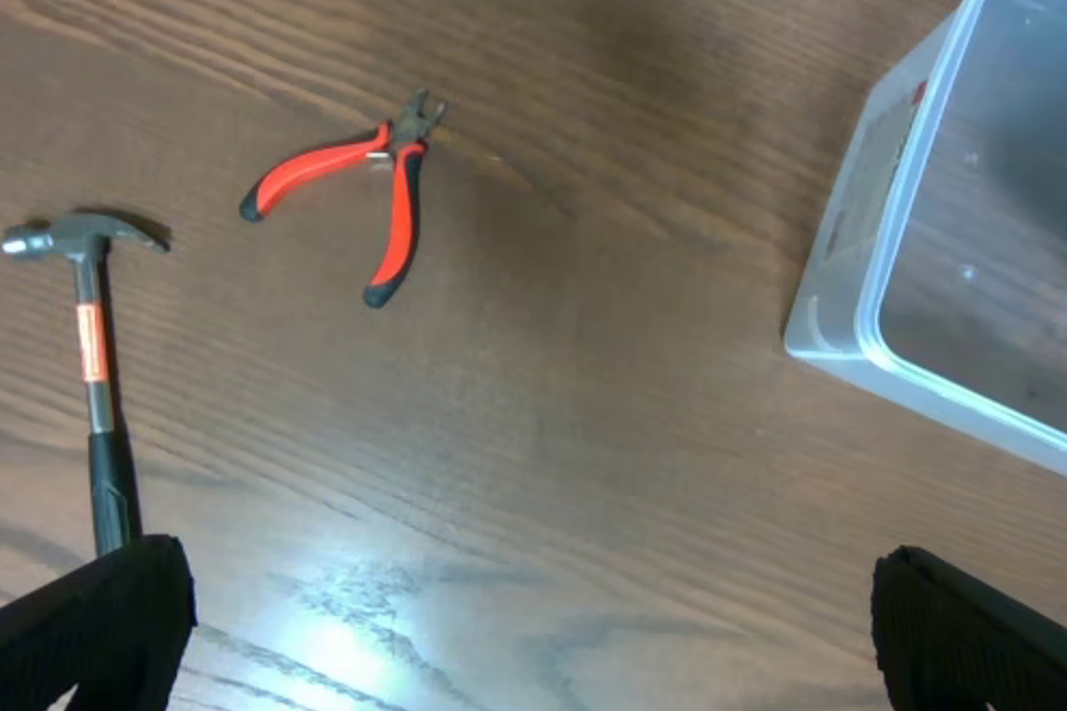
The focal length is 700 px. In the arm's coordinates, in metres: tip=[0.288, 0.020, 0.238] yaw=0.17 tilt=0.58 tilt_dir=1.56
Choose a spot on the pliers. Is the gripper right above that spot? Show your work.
Pliers: pixel (393, 145)
Spot straight below the gripper: (471, 461)
Error right in the picture: about -0.041 m
Error up in the picture: about 0.155 m
Picture right, in the arm's axes = (cos(yaw), sin(yaw)) = (cos(0.17), sin(0.17)) = (0.986, 0.169)
Picture up, in the arm's axes = (-sin(yaw), cos(yaw)) = (-0.169, 0.986)
Move = error right * picture right + error up * picture up = -0.041 * (0.986, 0.169) + 0.155 * (-0.169, 0.986) = (-0.067, 0.146) m
New position = tip + move = (0.288, 0.020) + (-0.067, 0.146) = (0.221, 0.166) m
Distance to move = sqrt((-0.067)^2 + 0.146^2) = 0.161 m
Lined up (within 0.02 m)? 0.161 >= 0.02, so no
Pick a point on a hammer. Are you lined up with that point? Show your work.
Hammer: pixel (78, 235)
Spot straight below the gripper: (471, 461)
Error right in the picture: about -0.184 m
Error up in the picture: about 0.103 m
Picture right, in the arm's axes = (cos(yaw), sin(yaw)) = (cos(0.17), sin(0.17)) = (0.986, 0.169)
Picture up, in the arm's axes = (-sin(yaw), cos(yaw)) = (-0.169, 0.986)
Move = error right * picture right + error up * picture up = -0.184 * (0.986, 0.169) + 0.103 * (-0.169, 0.986) = (-0.199, 0.070) m
New position = tip + move = (0.288, 0.020) + (-0.199, 0.070) = (0.089, 0.090) m
Distance to move = sqrt((-0.199)^2 + 0.070^2) = 0.211 m
Lined up (within 0.02 m)? 0.211 >= 0.02, so no
